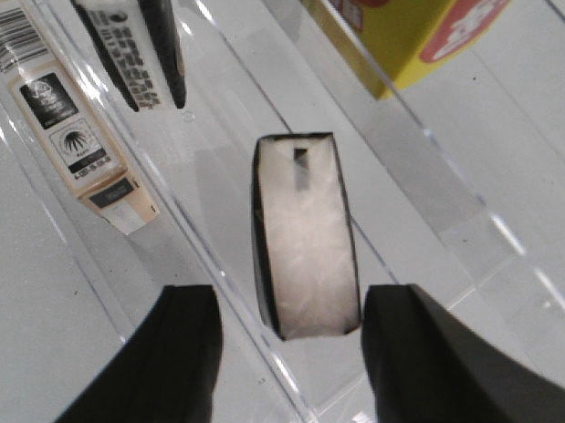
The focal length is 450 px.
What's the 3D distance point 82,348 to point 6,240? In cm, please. 7.4
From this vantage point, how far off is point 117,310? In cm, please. 25.1
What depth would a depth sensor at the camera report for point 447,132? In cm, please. 30.3
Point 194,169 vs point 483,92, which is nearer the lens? point 194,169
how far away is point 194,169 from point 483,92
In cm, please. 20.6
